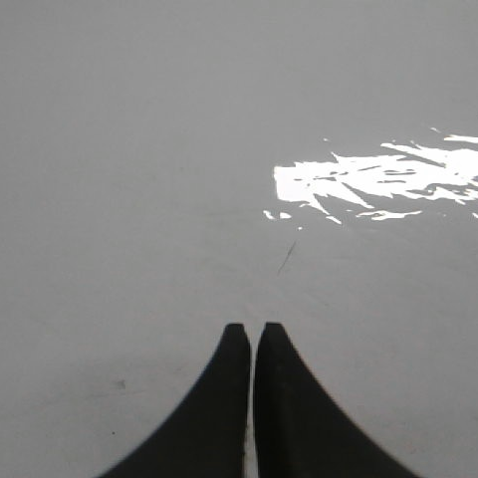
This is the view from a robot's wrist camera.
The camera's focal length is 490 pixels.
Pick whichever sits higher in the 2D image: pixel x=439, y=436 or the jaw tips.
The jaw tips

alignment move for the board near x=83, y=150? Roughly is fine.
Left by 8 centimeters / up by 2 centimeters

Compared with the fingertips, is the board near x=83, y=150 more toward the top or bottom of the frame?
Top

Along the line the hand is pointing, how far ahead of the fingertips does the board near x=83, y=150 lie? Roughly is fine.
13 centimeters

